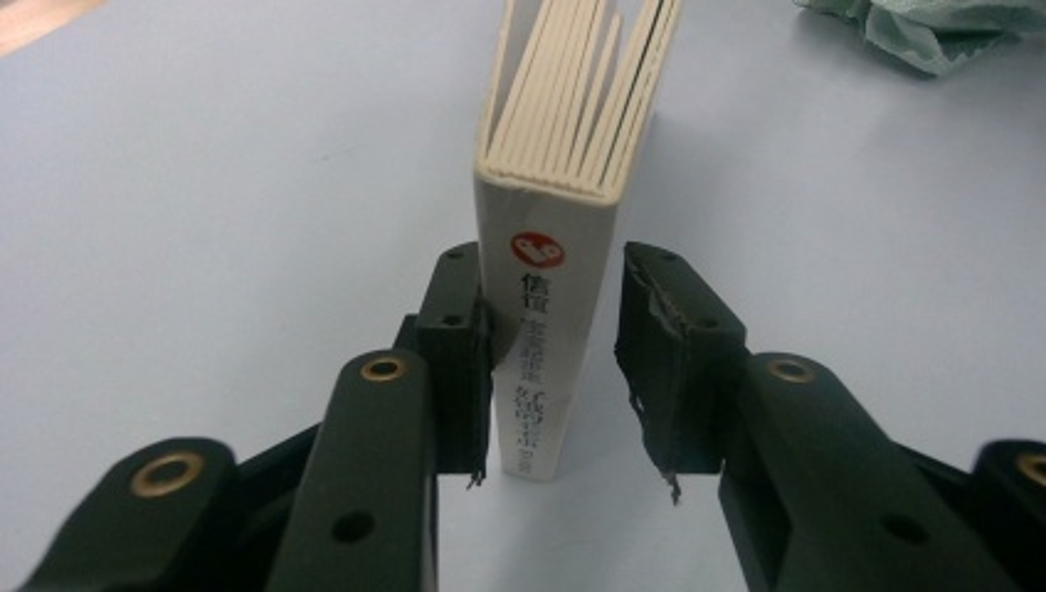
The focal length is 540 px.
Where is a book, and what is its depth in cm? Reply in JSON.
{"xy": [571, 87], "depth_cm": 7.1}
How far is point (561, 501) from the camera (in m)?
0.161
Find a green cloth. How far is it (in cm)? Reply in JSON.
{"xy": [936, 30], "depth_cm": 25.6}
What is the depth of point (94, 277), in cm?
20.8
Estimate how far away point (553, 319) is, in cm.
8.7
